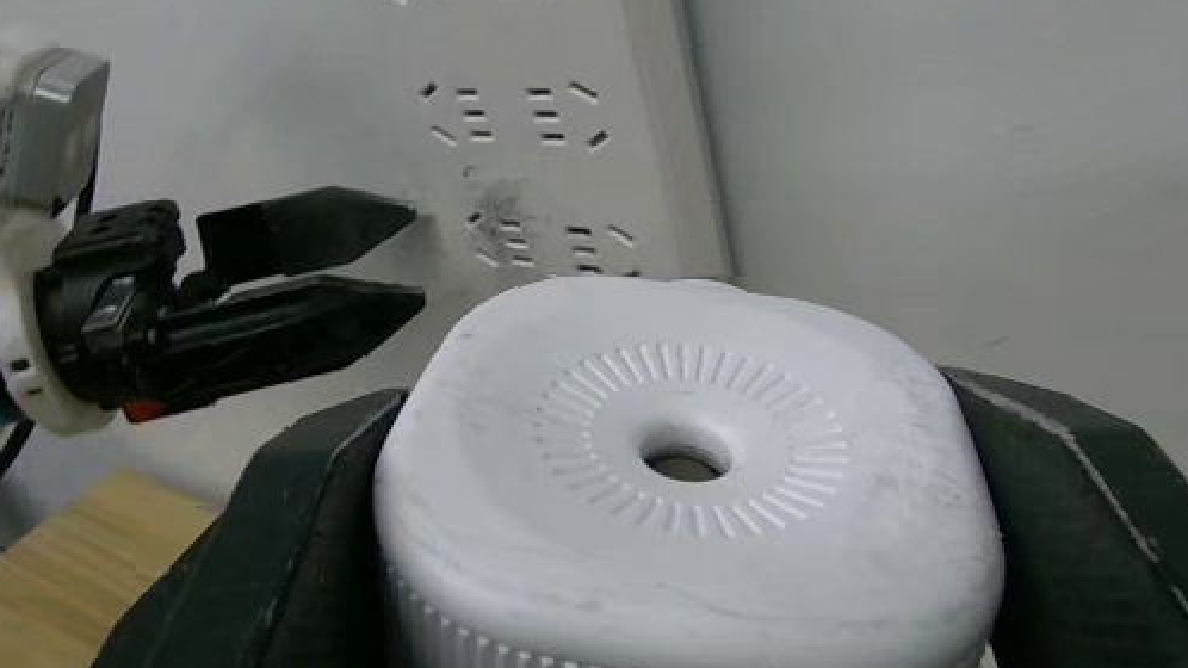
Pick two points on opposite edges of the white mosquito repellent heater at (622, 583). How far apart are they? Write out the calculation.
Physical size ≈ 4.9 cm
Edges: (387, 583), (1000, 583)
Apparent size = 1000 − 387 = 613 px
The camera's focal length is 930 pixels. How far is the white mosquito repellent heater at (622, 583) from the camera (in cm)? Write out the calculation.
Distance = focal length × physical size ÷ apparent size = 930 × 4.9 ÷ 613 = 7.4 cm
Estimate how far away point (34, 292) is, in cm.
25.2
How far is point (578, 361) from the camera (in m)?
0.101
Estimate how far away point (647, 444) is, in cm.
9.4
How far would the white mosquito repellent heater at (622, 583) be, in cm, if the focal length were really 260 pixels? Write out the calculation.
Distance = focal length × physical size ÷ apparent size = 260 × 4.9 ÷ 613 = 2.1 cm
